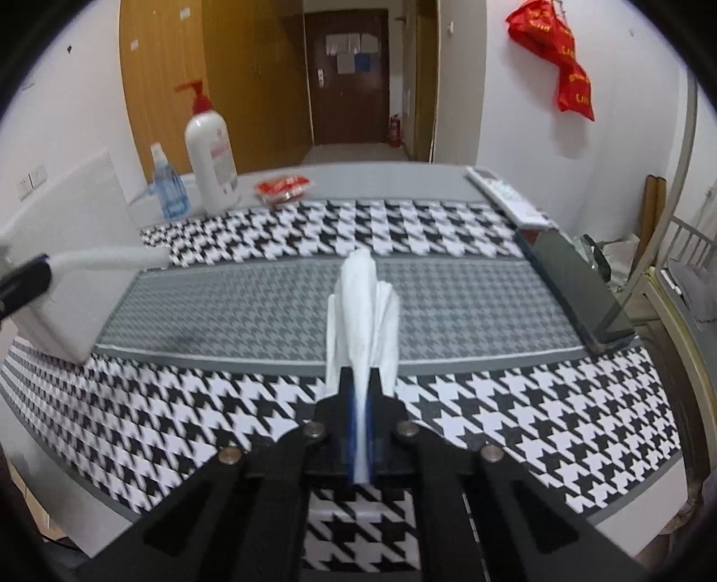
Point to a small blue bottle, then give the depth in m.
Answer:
[167, 188], 0.325 m

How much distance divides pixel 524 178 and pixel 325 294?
1376mm

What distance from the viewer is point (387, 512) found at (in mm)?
108

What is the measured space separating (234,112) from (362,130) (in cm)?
247.0

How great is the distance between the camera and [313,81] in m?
2.651

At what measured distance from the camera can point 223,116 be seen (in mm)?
1088

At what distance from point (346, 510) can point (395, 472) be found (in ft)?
0.242

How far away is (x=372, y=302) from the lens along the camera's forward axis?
0.137 metres

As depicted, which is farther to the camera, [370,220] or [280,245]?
[370,220]

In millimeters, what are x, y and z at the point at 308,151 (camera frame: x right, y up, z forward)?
(-650, 1973, 3092)

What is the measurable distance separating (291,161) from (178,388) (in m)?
2.772

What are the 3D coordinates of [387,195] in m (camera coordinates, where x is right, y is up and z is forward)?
(0.038, 0.144, 0.342)

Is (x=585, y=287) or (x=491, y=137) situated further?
(x=491, y=137)

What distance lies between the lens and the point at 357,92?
109.69 inches

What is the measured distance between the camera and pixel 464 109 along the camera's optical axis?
1.079 meters

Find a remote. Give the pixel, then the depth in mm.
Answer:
[507,193], 319 mm

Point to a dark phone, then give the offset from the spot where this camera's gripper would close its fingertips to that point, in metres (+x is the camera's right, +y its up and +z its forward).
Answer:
(577, 290), offset (0.202, 0.049, 0.066)

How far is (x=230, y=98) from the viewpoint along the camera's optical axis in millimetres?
1094

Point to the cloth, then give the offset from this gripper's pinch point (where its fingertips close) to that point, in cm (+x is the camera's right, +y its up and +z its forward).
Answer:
[365, 309], offset (0.2, 3.4, 0.1)

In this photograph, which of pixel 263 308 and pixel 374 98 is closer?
pixel 263 308

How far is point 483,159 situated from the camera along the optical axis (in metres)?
1.060

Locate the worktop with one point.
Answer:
(250,309)
